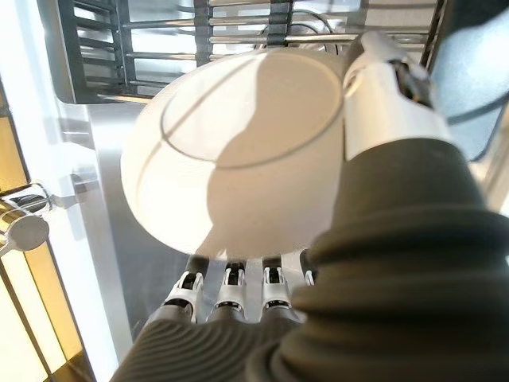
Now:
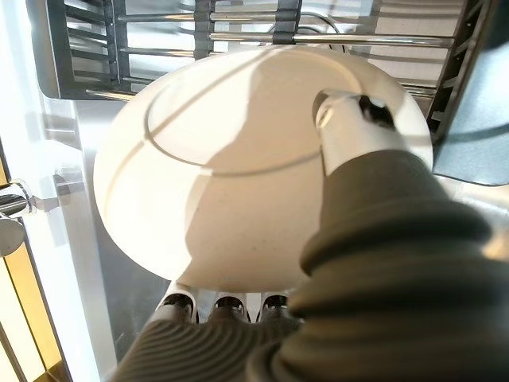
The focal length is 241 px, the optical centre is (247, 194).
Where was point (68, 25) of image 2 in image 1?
[79, 34]
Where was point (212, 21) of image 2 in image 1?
[211, 26]
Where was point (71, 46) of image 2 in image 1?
[82, 54]
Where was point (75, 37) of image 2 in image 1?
[85, 45]
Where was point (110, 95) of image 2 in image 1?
[120, 98]
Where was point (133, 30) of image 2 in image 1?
[138, 36]
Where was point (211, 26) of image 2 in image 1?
[210, 30]
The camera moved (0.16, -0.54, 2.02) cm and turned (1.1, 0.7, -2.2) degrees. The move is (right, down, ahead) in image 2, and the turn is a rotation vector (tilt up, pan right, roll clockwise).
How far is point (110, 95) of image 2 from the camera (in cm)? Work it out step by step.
Same point in image 1: (120, 98)
Lens distortion: small
Corrected for the turn = (120, 98) rotated by (-1.1, -0.7, 2.2) degrees = (121, 98)
Disparity in x = 121 − 110 = 11 px
Pixels from centre = 121 − 247 = -126 px
Depth = (focal length × move right − pixels from centre × move ahead) / disparity = (241 × 0.16 − (-126) × 2.02) / 11 = (38.56 − (-254.52)) / 11 = 293.08 / 11 = 26.6 cm
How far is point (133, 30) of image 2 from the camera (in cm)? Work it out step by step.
Same point in image 1: (138, 36)
Lens distortion: small
Corrected for the turn = (138, 36) rotated by (-1.1, -0.7, 2.2) degrees = (142, 38)
Disparity in x = 142 − 133 = 9 px, too small to triangulate
Estimated depth ≈ 26.0 cm
